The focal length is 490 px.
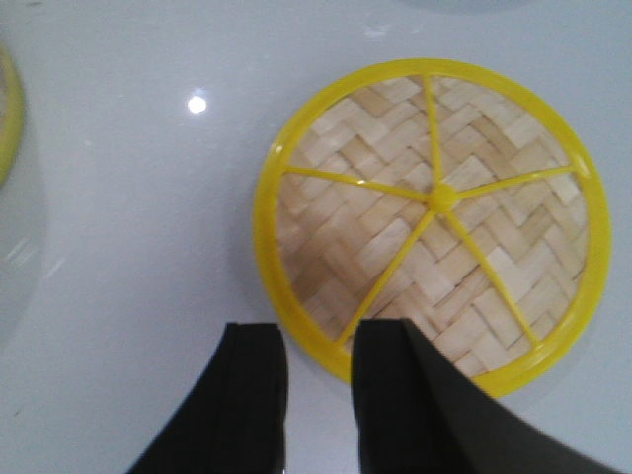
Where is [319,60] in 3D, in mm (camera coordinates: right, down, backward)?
(5, -121, -359)

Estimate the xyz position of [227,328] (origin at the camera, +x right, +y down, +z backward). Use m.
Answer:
(-0.019, 0.023, -0.108)

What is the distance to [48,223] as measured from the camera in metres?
0.322

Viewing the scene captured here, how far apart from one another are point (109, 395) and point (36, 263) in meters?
0.098

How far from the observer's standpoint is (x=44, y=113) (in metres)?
0.345

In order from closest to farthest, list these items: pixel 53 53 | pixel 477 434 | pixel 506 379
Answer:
pixel 477 434 → pixel 506 379 → pixel 53 53

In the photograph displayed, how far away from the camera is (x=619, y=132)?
345 millimetres

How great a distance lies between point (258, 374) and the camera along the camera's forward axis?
0.302 feet

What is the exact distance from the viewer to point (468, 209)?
28.6 centimetres

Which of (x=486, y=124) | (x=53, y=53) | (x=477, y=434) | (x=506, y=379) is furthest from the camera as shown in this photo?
(x=53, y=53)

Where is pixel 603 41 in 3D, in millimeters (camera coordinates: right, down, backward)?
(218, -137, -367)

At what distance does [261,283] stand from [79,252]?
0.120m

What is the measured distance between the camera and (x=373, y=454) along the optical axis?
0.079 meters

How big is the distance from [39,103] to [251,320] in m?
0.217

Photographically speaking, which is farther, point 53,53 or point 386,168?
point 53,53

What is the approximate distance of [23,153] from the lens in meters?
0.336

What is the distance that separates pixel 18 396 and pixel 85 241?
9.9cm

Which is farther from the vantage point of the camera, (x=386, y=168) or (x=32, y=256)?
(x=32, y=256)

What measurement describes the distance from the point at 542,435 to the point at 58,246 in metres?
0.317

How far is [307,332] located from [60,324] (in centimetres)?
15.5

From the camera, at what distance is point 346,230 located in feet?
0.946

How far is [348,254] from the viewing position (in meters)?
0.284

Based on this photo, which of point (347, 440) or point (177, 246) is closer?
point (347, 440)
